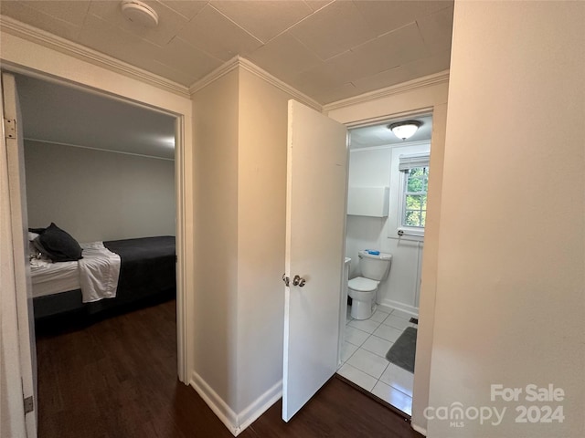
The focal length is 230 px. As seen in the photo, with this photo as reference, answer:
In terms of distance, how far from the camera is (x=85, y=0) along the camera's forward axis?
0.89 metres

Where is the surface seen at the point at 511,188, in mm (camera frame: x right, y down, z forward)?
(511, -72, 528)

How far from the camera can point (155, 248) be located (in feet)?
11.3

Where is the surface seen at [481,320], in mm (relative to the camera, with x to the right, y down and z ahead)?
(476, 257, 570)

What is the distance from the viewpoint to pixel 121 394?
5.39 feet

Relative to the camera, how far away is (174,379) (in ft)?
5.94

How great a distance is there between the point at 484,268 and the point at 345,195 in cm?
130

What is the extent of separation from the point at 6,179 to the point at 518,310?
1.89 metres

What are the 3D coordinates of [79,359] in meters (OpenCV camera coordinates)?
(-1.87, 1.24, 1.99)

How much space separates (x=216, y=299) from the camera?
1515mm

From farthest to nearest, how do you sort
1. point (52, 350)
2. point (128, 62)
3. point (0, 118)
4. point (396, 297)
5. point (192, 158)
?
point (396, 297) > point (52, 350) > point (192, 158) > point (128, 62) > point (0, 118)

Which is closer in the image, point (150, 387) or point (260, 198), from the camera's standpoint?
point (260, 198)

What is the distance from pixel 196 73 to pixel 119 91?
0.45 meters

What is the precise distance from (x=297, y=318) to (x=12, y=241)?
1.48m

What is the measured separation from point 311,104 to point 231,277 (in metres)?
1.41

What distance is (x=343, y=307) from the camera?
2115 millimetres

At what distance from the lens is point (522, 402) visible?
1.71ft

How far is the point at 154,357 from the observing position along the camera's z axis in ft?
6.77

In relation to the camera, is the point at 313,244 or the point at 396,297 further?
the point at 396,297

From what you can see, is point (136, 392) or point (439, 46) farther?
point (136, 392)

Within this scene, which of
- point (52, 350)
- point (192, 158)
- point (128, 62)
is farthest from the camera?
point (52, 350)

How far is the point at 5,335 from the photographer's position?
0.98m

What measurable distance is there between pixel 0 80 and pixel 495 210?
196 centimetres
